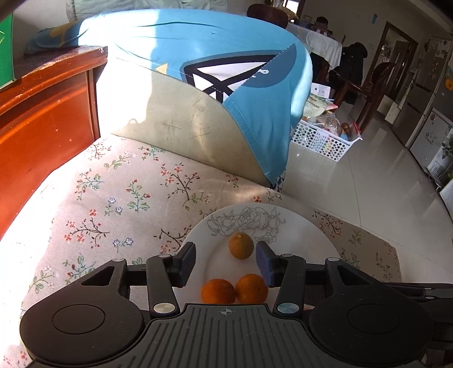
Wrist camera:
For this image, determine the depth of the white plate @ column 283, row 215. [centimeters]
26.6
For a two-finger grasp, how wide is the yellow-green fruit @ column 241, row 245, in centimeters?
2.9
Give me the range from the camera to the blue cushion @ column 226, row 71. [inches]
8.5
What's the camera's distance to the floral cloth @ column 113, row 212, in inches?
9.1
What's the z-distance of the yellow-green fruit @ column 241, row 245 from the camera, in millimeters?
219
